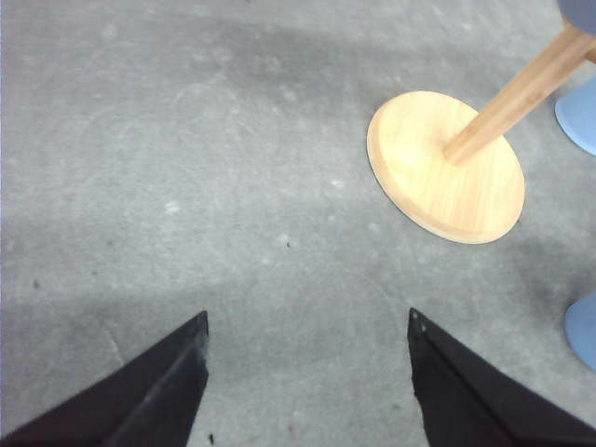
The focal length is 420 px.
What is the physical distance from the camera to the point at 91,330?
0.230 meters

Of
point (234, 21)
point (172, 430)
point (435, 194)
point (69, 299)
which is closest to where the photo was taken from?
point (172, 430)

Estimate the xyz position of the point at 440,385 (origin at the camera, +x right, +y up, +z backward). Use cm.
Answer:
(2.7, -3.4, -8.8)

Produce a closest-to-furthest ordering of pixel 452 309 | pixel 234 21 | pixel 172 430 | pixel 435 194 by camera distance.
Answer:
pixel 172 430 → pixel 452 309 → pixel 435 194 → pixel 234 21

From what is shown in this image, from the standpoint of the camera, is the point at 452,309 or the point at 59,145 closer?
the point at 59,145

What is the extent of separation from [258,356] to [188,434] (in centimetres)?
16.1

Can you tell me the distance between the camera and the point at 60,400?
21.0cm

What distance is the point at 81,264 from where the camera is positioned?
244 mm

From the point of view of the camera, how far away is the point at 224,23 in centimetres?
37.4

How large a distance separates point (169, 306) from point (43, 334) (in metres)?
0.063

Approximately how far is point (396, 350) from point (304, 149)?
0.166 m

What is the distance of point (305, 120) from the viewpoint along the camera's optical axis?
354 millimetres

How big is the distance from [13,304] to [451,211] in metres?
0.300

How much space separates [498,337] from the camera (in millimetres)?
316

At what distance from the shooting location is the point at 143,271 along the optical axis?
25.3cm

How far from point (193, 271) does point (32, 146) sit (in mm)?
128

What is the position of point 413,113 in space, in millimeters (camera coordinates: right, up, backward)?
(94, 100, -385)

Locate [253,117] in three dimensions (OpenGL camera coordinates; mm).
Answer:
(-45, 84, -336)

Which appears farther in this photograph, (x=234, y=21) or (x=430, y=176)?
(x=234, y=21)

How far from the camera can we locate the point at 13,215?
0.244 meters

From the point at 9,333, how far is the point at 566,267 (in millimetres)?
412

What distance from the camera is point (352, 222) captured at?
32.1 centimetres

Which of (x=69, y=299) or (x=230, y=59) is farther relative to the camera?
(x=230, y=59)
